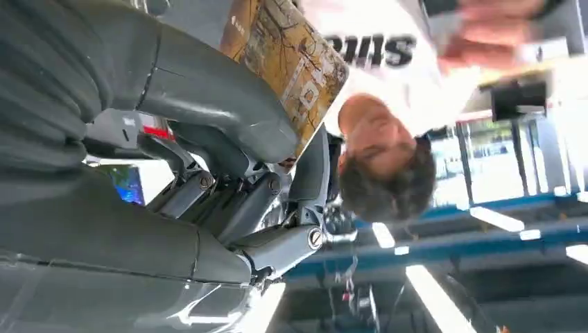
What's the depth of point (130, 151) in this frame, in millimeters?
Depth: 1246 mm.
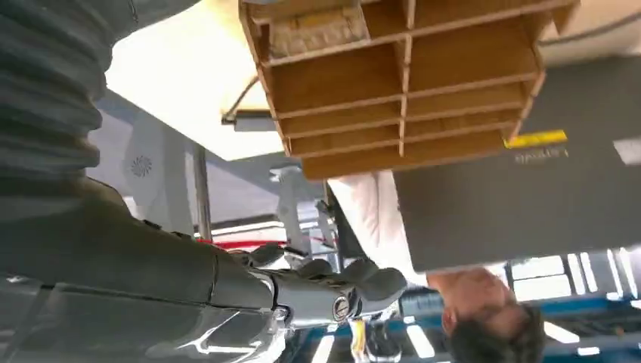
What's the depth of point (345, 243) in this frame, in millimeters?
Depth: 1184 mm.
